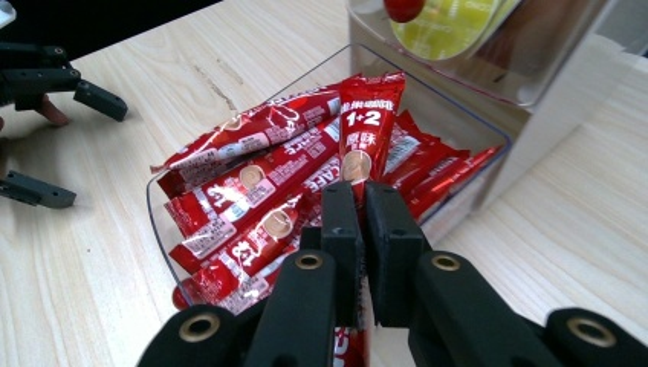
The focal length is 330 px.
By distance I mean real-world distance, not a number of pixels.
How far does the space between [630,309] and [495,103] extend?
5.90 inches

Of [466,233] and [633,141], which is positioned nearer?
[466,233]

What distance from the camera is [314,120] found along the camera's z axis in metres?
0.201

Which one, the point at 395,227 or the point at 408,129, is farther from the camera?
the point at 408,129

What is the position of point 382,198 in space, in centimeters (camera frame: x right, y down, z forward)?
(1.6, 0.4, 9.0)

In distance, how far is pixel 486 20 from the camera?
0.137 metres

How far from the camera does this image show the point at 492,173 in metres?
0.177

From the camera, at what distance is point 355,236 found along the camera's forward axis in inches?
2.89

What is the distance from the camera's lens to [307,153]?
0.621 feet

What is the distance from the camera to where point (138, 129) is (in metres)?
0.305

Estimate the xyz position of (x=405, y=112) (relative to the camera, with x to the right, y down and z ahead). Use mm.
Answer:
(52, -45, 209)

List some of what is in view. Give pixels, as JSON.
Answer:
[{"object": "tray", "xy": [153, 210]}]

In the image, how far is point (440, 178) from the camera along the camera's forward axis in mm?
159

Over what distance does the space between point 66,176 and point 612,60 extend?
0.386 meters

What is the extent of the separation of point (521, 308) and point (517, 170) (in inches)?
3.22

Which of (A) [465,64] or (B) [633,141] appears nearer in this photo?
(A) [465,64]

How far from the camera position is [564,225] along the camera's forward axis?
0.730 feet

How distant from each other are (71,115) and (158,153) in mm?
119
